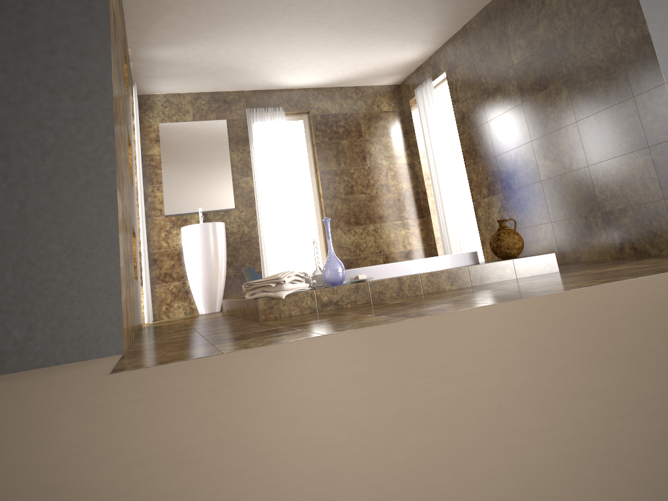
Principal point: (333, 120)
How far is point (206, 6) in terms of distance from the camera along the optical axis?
475 centimetres

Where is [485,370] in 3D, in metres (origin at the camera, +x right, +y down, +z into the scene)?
(0.25, 0.41, 0.93)

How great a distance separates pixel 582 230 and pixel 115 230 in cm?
354

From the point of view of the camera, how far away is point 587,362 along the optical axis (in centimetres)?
88

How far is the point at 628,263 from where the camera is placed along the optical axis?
11.4ft

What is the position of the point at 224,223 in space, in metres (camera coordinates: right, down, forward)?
(-1.18, 1.10, 6.05)

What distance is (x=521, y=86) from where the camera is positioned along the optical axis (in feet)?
16.6

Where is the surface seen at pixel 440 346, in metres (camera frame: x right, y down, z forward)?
(0.24, 0.51, 1.26)

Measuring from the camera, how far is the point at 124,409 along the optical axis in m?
1.07

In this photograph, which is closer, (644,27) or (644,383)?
(644,383)

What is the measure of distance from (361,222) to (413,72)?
197 centimetres

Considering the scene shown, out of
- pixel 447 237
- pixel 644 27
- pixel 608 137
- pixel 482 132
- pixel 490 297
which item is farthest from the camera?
pixel 447 237

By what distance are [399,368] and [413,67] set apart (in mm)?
6051

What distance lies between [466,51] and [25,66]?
437cm

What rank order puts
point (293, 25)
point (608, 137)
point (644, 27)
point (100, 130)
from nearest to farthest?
point (100, 130), point (644, 27), point (608, 137), point (293, 25)

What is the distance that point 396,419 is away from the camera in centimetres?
72

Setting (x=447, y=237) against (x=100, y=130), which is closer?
(x=100, y=130)

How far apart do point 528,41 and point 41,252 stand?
13.4ft

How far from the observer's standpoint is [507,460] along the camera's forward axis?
1.70ft

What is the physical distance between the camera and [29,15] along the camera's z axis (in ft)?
8.64

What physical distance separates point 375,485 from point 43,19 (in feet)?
8.79

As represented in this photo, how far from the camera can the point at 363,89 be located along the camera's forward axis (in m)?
7.35

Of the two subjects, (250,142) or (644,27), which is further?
(250,142)
